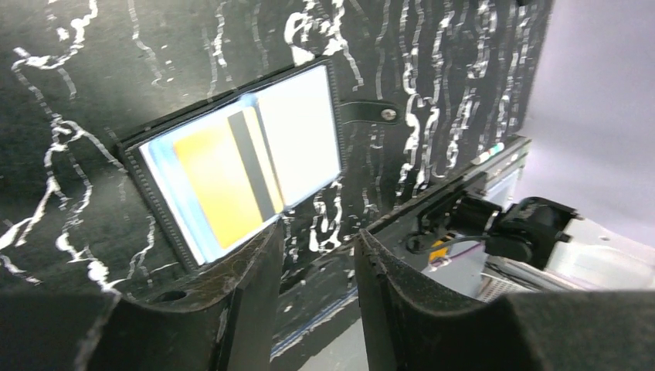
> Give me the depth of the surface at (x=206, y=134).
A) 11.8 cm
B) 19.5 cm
B
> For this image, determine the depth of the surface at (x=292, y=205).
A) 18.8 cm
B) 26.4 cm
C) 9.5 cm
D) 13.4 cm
B
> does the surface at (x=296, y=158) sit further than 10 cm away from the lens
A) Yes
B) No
A
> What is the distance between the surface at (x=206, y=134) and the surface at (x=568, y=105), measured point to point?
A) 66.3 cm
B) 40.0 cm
A
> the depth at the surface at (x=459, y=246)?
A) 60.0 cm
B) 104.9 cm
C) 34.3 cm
A
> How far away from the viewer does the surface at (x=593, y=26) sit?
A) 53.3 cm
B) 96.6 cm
A
